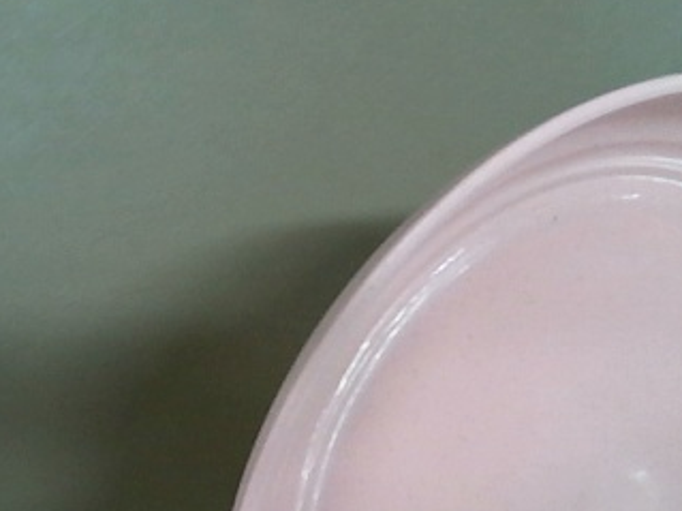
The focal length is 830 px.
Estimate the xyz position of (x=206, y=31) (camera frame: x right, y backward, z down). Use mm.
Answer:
(-39, -241, -64)

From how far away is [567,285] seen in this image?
0.173 m

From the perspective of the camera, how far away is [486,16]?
0.930ft

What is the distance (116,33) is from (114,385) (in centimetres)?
9.9

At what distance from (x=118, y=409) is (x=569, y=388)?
4.98 inches

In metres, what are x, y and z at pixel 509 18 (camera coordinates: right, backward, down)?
(0.056, -0.288, -0.079)

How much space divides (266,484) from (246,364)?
0.358 feet

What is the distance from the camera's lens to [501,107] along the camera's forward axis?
28.8cm

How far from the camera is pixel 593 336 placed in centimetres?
17.8

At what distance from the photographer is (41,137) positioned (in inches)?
8.71

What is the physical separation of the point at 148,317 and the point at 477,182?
0.121m

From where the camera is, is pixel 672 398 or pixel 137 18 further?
pixel 137 18

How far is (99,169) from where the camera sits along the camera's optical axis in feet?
0.750

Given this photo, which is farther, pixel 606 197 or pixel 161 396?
pixel 161 396

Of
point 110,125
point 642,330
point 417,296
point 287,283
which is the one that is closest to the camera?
point 417,296

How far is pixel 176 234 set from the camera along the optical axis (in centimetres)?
23.9

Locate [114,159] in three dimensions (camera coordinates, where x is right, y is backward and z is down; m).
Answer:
(-0.064, -0.230, -0.027)

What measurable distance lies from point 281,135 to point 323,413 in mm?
121

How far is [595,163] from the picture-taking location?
167mm

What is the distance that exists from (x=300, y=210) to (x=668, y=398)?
0.118m

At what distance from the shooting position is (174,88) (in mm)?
237

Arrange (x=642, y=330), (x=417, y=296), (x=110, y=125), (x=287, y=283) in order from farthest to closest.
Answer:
(x=287, y=283)
(x=110, y=125)
(x=642, y=330)
(x=417, y=296)

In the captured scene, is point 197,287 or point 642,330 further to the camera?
point 197,287
